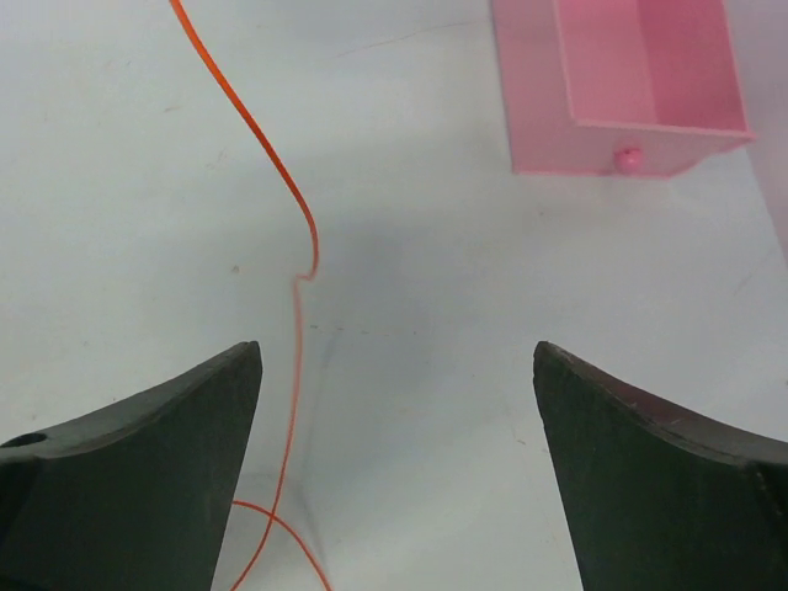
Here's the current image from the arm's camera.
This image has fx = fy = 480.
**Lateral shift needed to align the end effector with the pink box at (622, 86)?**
Right: 18.5 centimetres

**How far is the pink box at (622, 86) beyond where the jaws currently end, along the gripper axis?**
About 30.3 centimetres

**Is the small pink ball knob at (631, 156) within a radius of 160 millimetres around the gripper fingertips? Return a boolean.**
False

